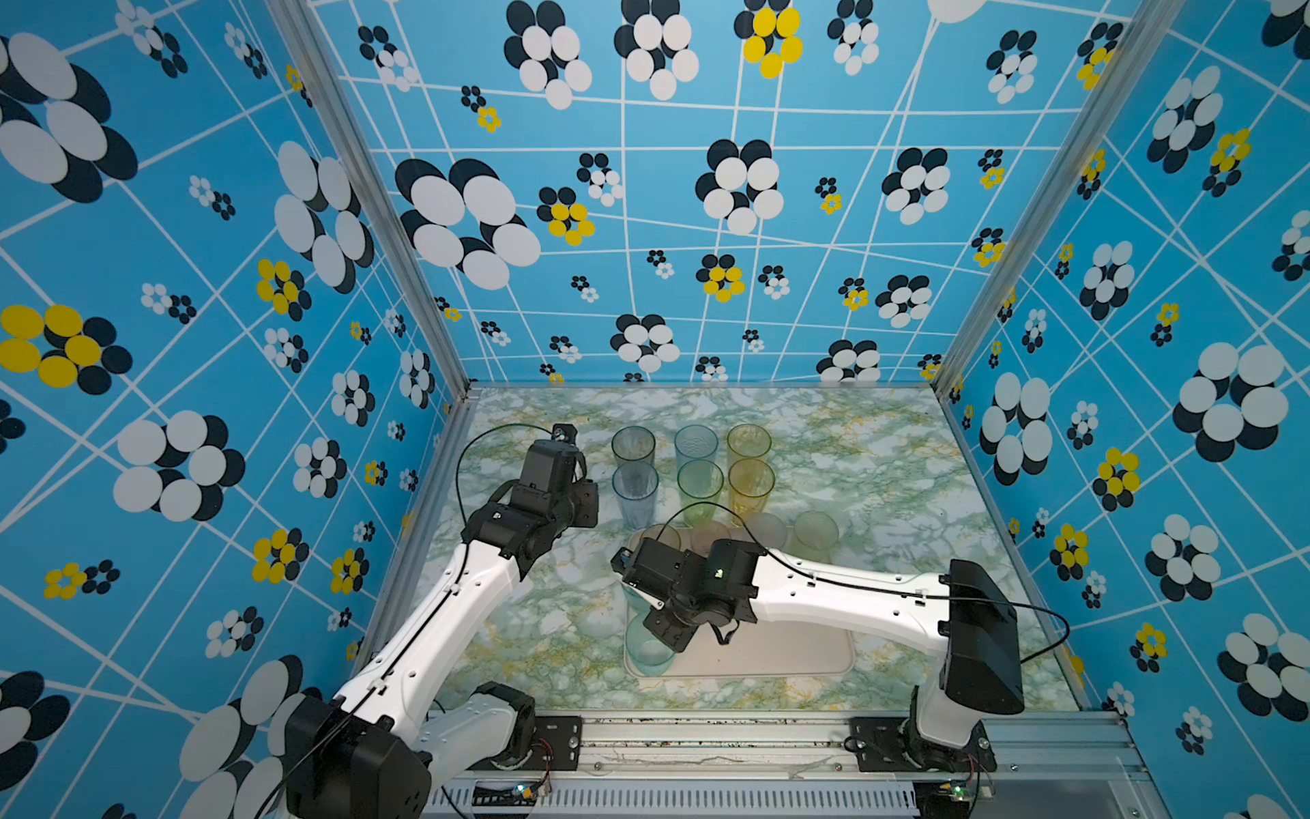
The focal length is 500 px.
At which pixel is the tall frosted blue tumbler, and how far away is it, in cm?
(691, 441), 100.2 cm
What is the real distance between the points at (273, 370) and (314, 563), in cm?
29.8
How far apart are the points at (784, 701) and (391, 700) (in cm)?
59.8
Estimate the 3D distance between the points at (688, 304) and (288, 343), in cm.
72.1
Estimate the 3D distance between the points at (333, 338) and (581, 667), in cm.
66.6
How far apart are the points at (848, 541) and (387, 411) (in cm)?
92.1
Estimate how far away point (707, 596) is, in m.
0.525
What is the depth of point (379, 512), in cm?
93.7
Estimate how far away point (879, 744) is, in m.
0.748
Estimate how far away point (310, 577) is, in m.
0.760
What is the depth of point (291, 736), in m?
0.390
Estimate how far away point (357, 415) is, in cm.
87.9
